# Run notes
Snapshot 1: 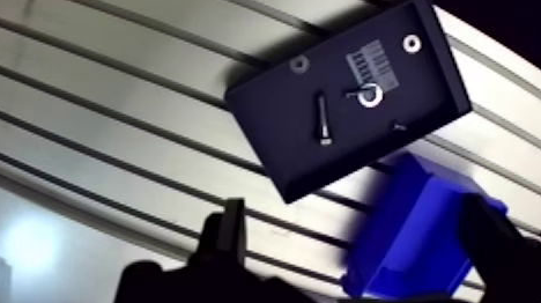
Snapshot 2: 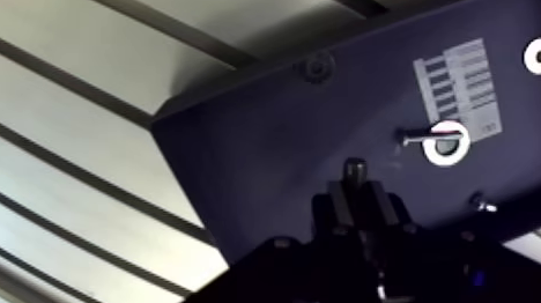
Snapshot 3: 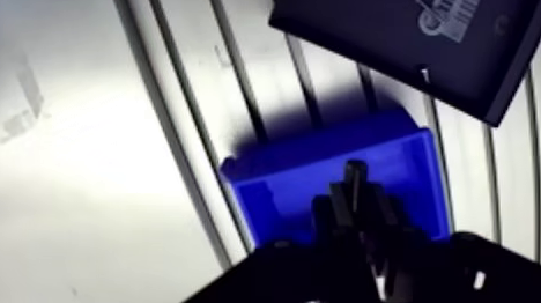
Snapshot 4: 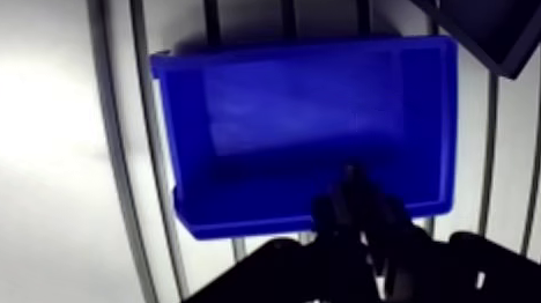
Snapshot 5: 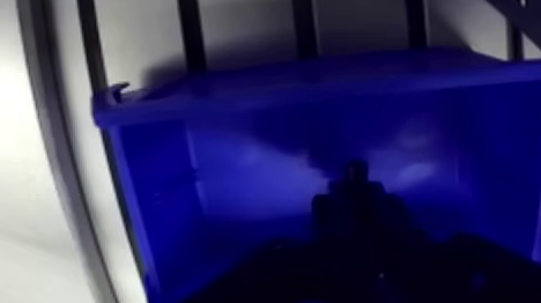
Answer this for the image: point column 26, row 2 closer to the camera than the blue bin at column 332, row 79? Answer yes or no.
no

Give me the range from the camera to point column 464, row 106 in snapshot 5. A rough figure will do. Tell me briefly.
19 centimetres, roughly.

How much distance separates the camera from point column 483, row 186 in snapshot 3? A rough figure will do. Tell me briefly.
39 centimetres or so.

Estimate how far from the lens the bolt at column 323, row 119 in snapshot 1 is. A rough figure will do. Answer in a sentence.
It's about 42 centimetres away.

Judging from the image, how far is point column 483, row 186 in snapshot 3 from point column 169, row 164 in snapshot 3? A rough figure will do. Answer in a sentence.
I get 30 centimetres.

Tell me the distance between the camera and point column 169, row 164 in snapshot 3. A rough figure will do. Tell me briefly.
Somewhere near 39 centimetres.

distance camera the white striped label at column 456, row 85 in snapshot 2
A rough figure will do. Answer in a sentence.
It's 19 centimetres away.

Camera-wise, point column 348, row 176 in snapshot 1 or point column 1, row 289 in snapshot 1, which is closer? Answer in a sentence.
Point column 348, row 176 in snapshot 1 is nearer.

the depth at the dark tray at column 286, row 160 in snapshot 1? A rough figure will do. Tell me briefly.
About 44 centimetres from the camera.

